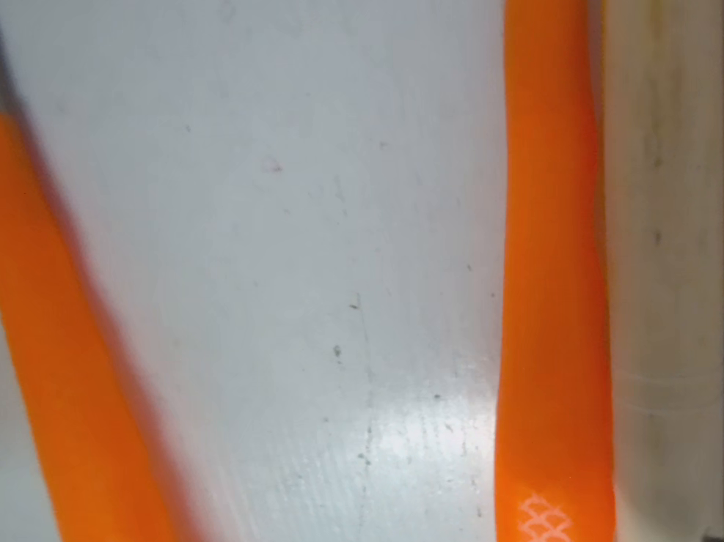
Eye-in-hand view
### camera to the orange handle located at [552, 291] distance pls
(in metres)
About 0.091 m from the camera.

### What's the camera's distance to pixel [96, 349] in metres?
I'd estimate 0.155 m.

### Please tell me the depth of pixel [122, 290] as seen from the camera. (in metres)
Close to 0.155 m.

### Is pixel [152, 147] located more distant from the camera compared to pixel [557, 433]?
yes

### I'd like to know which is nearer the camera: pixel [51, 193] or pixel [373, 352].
It's pixel [373, 352].

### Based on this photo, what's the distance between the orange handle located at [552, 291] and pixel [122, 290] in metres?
About 0.117 m.

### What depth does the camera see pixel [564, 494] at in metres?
Pixel [564, 494] sits about 0.092 m away.

